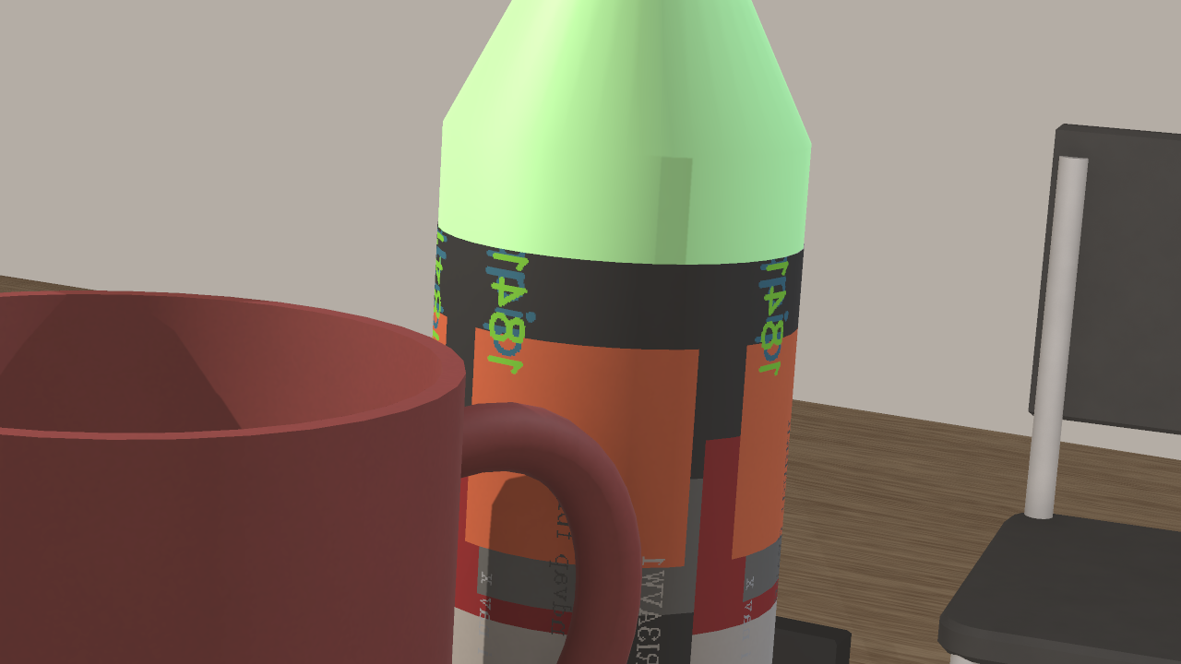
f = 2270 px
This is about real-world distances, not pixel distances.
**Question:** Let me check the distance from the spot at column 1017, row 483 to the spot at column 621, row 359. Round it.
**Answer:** 399 centimetres.

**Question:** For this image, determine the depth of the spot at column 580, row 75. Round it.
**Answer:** 34 centimetres.

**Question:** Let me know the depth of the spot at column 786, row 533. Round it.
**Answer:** 382 centimetres.

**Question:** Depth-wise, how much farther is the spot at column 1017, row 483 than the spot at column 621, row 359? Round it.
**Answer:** 390 centimetres.

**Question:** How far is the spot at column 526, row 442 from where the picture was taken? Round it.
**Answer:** 32 centimetres.

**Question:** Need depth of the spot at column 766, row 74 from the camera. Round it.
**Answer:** 35 centimetres.

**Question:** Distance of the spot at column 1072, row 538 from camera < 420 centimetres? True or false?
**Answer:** True.

